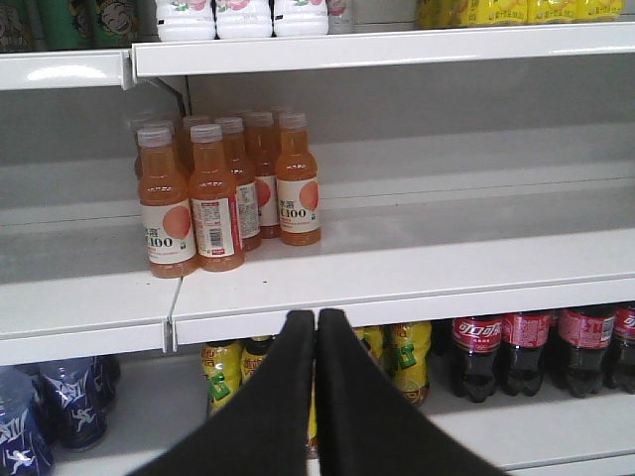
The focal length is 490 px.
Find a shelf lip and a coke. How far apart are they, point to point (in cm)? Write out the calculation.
Shelf lip: pixel (214, 57), depth ≈ 47.1 cm
Coke: pixel (474, 334), depth ≈ 79.5 cm
Offset in the image plane ≈ 48.9 cm
Depth offset = 79.5 - 47.1 = 32.4 cm
Distance = √(offset in the image plane² + depth offset²) = √(48.9² + 32.4²) = 58.7 cm
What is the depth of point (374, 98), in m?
0.862
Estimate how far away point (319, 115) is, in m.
0.864
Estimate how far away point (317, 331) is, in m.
0.103
